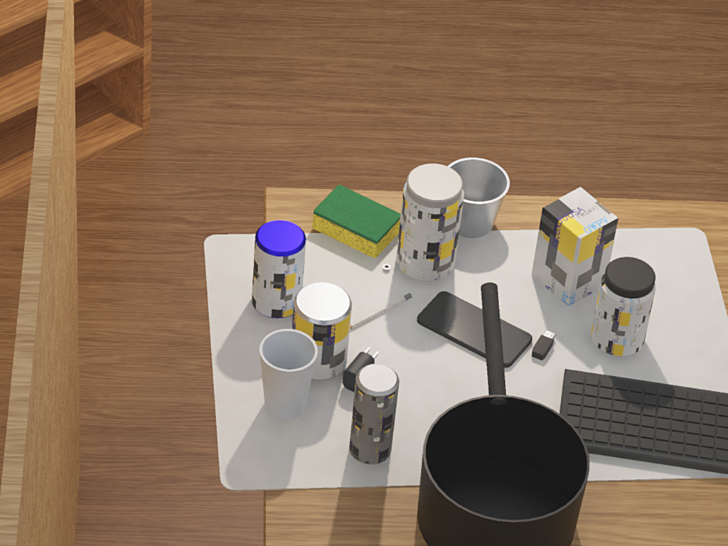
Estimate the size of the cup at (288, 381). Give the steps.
Physical size ≈ 11.6 cm
Endpoints: (288, 329), (288, 419)
Apparent size = 419 - 329 = 90 px
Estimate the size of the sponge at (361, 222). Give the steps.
Physical size ≈ 11.0 cm
Endpoints: (320, 203), (393, 238)
Apparent size = √((393 - 320)² + (238 - 203)²) = 81 px
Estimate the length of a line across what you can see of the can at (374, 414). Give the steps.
Physical size ≈ 5.1 cm
Endpoints: (353, 412), (394, 416)
Apparent size = √((394 - 353)² + (416 - 412)²) = 41 px
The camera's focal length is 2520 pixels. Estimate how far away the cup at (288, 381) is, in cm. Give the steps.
Depth = focal length × physical size / apparent size = 2520 × 11.6 / 90 = 324.8 cm
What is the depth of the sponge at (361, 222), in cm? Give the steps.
Depth = focal length × physical size / apparent size = 2520 × 11.0 / 81 = 342.2 cm
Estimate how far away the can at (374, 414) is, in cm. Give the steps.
Depth = focal length × physical size / apparent size = 2520 × 5.1 / 41 = 313.5 cm
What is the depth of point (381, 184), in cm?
438.8
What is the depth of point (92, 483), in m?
3.864
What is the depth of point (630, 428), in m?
3.182
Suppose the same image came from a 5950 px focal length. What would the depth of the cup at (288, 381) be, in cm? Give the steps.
Depth = focal length × physical size / apparent size = 5950 × 11.6 / 90 = 766.9 cm
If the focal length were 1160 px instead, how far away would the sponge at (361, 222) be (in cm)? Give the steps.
Depth = focal length × physical size / apparent size = 1160 × 11.0 / 81 = 157.5 cm
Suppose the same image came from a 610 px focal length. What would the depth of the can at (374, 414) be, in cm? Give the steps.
Depth = focal length × physical size / apparent size = 610 × 5.1 / 41 = 75.9 cm
